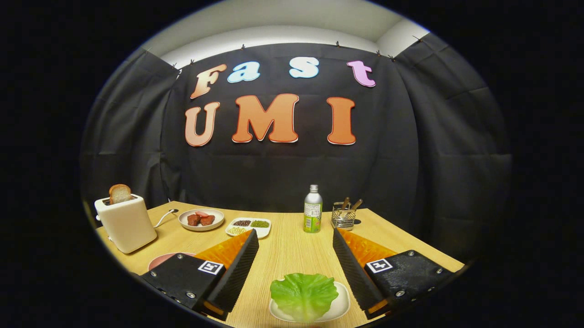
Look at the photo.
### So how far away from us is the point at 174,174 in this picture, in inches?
32.4

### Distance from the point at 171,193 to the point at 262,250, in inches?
38.0

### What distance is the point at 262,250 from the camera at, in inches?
14.6

